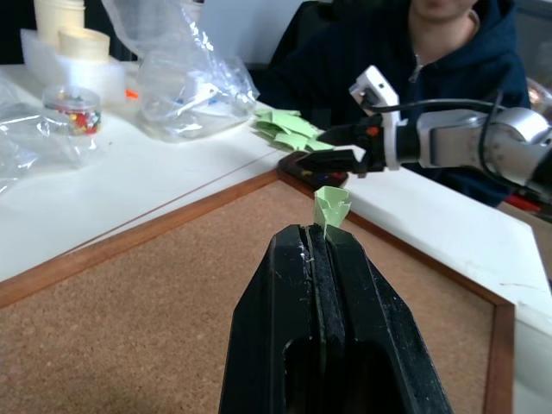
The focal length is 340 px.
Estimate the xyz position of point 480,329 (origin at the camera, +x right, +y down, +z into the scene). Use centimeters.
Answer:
(18.0, 10.6, 29.8)

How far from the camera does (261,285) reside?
7.0 cm

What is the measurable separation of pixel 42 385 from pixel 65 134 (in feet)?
0.98

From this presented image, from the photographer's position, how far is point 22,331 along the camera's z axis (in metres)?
0.19

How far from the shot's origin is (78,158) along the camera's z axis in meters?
0.36

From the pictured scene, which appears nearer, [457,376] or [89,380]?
[89,380]

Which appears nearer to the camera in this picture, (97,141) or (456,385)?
(456,385)

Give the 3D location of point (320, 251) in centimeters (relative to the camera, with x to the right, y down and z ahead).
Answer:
(1.0, 0.9, 7.6)

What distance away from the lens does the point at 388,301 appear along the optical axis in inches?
2.64

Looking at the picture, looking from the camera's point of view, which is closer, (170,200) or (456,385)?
(456,385)

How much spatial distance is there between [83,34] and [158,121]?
0.17m

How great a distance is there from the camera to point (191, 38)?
0.45m

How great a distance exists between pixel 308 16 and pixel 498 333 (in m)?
0.99

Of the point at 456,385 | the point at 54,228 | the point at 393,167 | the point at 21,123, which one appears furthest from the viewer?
the point at 393,167

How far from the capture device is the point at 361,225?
0.38 m

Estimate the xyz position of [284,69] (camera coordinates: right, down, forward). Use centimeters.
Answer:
(1.8, -34.5, 83.5)

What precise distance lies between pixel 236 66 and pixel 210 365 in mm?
496

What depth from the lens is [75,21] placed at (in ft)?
1.50

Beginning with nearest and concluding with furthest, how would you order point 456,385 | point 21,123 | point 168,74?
1. point 456,385
2. point 21,123
3. point 168,74

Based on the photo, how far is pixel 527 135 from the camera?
1.035ft

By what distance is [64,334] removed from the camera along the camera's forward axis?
0.635ft

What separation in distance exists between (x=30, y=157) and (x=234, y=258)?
217mm
